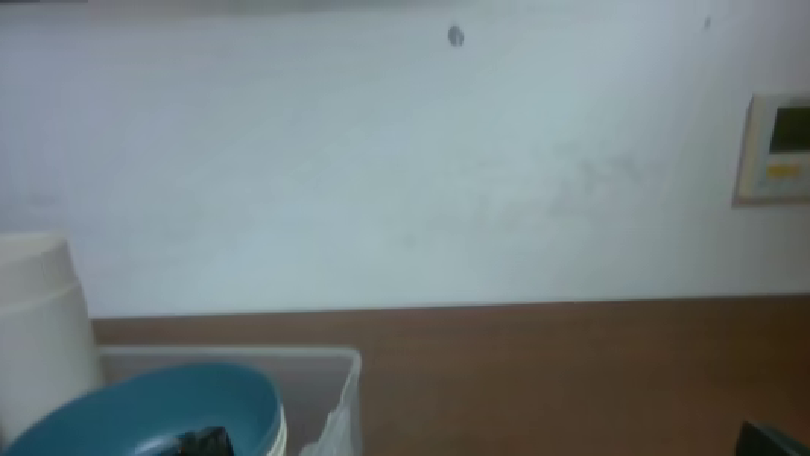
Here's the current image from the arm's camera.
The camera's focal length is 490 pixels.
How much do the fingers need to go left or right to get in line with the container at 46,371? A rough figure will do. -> 0.30 m left
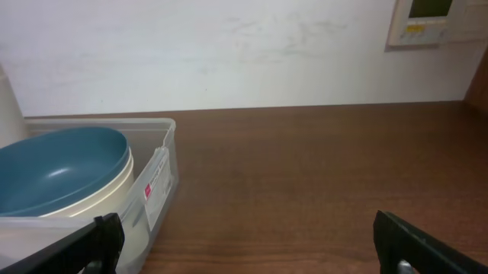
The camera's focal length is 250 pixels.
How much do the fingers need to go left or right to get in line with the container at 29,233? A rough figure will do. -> 0.17 m left
